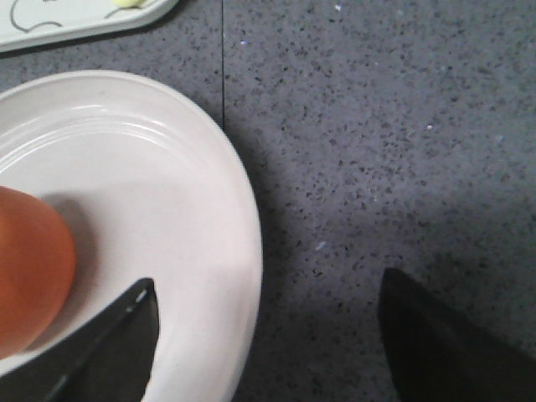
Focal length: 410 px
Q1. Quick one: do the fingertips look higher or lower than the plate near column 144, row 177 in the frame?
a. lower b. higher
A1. a. lower

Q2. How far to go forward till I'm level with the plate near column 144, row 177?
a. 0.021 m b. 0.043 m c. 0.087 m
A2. c. 0.087 m

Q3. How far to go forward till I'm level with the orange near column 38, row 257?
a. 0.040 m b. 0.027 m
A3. a. 0.040 m

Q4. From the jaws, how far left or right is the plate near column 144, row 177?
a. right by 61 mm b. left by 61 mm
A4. b. left by 61 mm

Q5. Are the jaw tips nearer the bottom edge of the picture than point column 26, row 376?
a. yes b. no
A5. b. no

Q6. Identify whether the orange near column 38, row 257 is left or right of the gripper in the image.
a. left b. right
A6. a. left

